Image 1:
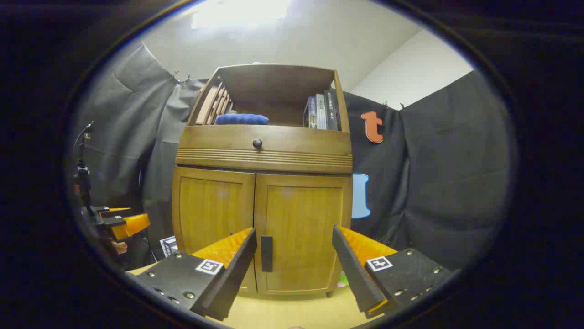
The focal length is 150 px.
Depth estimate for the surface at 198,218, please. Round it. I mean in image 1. 33 cm or so.
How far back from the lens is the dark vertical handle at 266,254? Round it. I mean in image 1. I'd say 32 cm.
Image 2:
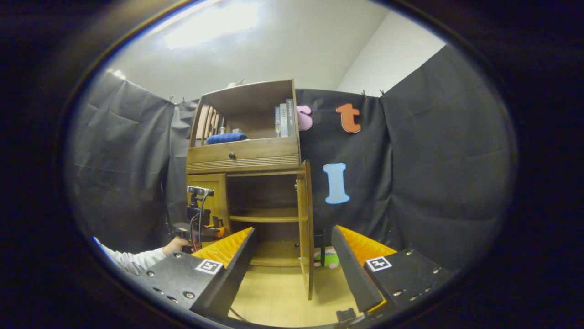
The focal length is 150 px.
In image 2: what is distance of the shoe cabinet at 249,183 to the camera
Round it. I'd estimate 93 cm.
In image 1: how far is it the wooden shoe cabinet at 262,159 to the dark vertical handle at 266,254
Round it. Approximately 29 cm.
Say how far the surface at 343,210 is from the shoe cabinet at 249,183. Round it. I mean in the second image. Roughly 67 cm.
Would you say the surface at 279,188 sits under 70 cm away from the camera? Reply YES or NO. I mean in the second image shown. NO.
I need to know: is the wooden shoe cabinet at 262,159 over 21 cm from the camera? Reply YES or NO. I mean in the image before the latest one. YES.
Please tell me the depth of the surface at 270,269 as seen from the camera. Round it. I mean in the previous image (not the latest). About 31 cm.
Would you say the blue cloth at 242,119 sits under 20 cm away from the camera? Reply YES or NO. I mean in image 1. NO.
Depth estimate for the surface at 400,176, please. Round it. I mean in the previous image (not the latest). It's roughly 87 cm from the lens.
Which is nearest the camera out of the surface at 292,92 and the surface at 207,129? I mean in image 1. The surface at 207,129, it seems.
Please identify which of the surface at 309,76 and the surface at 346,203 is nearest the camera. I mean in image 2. That's the surface at 346,203.
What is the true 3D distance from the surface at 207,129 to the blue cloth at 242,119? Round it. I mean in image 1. Best guess: 12 cm.
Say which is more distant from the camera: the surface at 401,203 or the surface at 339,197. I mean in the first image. Farther: the surface at 401,203
